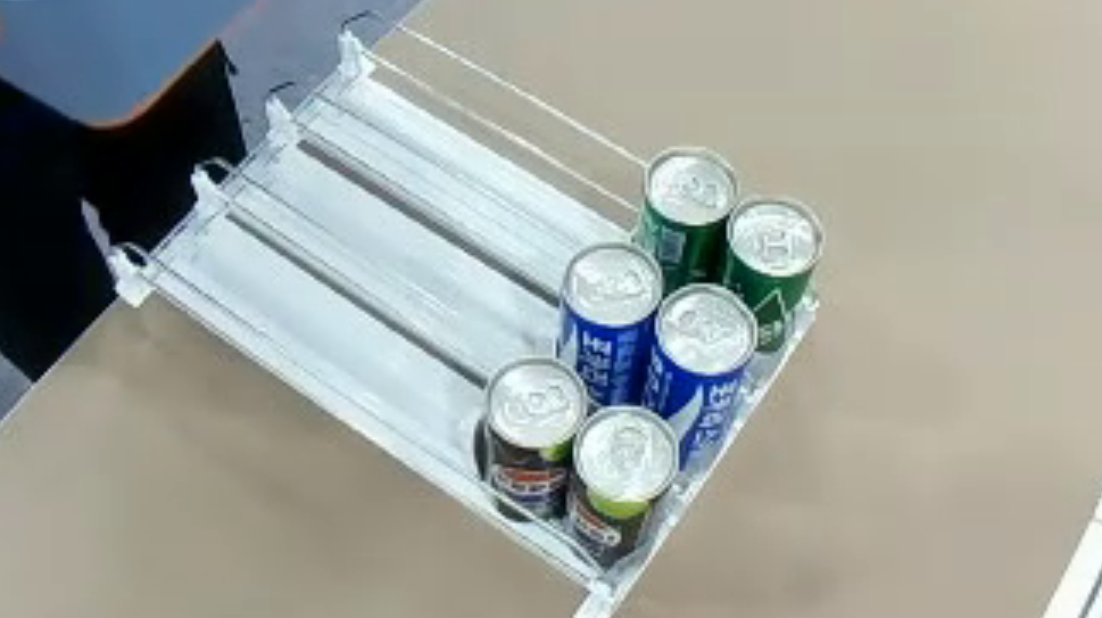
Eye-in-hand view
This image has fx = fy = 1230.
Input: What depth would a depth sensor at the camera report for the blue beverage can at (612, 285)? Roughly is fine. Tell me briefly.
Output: 0.62 m, roughly.
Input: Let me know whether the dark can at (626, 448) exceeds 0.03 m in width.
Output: yes
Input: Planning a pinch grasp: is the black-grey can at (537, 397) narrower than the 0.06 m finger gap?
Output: yes
